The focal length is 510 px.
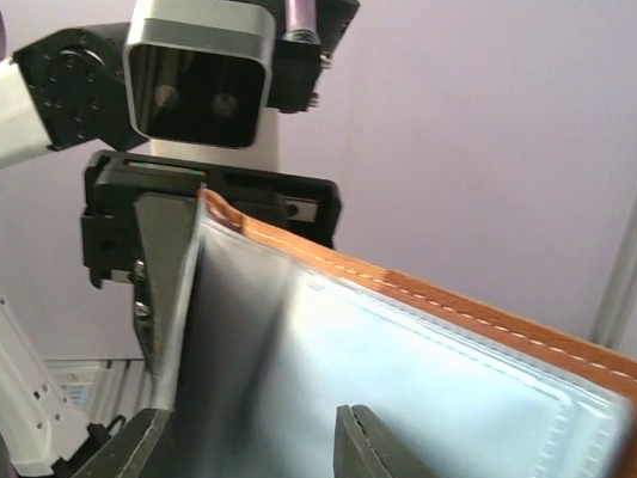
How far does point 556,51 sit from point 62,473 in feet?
2.392

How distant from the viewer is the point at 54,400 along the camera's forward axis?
43.9cm

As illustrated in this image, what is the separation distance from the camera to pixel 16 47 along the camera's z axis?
0.577 meters

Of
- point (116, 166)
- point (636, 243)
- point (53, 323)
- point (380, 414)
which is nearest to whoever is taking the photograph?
point (380, 414)

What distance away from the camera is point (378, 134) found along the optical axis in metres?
0.692

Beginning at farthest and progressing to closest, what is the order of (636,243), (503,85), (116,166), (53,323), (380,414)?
1. (636,243)
2. (53,323)
3. (503,85)
4. (116,166)
5. (380,414)

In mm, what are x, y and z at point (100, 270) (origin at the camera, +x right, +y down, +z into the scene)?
(-87, 13, 196)

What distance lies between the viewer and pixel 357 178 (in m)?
0.716

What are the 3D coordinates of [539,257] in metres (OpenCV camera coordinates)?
(0.328, 0.029, 0.817)

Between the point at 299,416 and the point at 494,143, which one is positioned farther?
the point at 494,143

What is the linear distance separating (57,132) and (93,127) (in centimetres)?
3.0

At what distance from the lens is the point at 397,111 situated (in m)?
0.683

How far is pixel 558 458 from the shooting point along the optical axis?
0.261ft

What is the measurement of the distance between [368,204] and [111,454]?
2.226 feet

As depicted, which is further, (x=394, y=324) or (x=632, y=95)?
(x=632, y=95)

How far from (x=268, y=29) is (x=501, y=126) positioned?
0.621m

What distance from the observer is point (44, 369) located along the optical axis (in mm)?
441

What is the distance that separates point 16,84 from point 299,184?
0.188 metres

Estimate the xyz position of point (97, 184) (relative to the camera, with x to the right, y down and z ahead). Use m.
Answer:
(-0.079, -0.019, 0.174)

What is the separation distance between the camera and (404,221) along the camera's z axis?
2.479 ft

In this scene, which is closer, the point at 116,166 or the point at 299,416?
the point at 299,416

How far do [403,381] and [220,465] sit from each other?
4.9 centimetres

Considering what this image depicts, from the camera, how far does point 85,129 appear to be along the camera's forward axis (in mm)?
267
